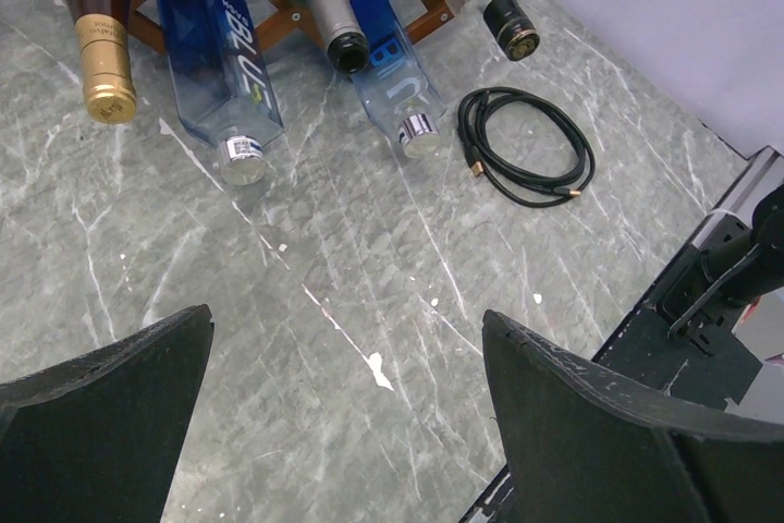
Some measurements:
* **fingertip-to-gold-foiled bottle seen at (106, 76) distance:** 23 centimetres
